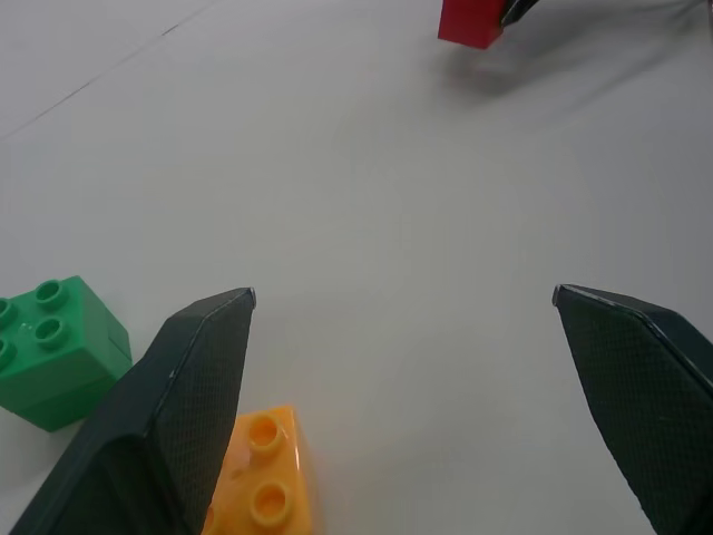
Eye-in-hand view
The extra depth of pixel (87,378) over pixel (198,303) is 50 mm.
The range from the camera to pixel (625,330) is 75 mm.
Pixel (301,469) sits 110 mm from the camera.
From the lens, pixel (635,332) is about 73 mm away.
